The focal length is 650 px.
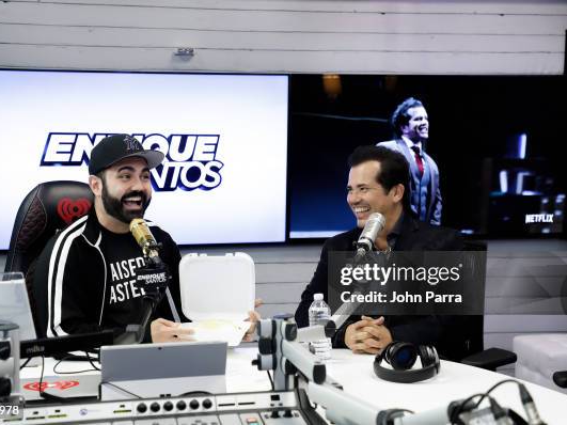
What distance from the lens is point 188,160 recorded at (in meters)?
4.19

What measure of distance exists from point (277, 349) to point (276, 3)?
10.0 ft

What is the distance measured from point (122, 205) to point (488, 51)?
2.94 metres

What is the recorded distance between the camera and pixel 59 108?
401cm

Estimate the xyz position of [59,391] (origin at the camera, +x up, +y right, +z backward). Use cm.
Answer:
(-56, -70, -202)

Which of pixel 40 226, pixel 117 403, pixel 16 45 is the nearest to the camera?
pixel 117 403

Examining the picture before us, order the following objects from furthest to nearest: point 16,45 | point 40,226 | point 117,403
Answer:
point 16,45, point 40,226, point 117,403

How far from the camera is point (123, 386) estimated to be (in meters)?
1.78

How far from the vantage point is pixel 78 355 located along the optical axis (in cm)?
251

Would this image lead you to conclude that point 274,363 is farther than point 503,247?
No

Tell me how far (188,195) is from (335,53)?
1379 millimetres

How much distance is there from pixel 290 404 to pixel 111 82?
2916 millimetres

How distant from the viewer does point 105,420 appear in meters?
1.62

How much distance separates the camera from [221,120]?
4.20 m

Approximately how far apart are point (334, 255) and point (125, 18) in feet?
7.18

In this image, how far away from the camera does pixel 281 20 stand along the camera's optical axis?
4325 mm

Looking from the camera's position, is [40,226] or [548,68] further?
[548,68]

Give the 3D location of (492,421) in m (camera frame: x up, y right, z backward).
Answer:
(-0.34, 0.34, -1.07)

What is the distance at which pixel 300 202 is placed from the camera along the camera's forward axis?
4340 mm

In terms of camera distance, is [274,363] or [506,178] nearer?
[274,363]

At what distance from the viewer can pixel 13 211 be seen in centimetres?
399

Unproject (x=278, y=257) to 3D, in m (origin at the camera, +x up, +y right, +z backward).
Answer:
(-0.31, -0.04, -4.47)

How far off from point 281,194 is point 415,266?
1470mm
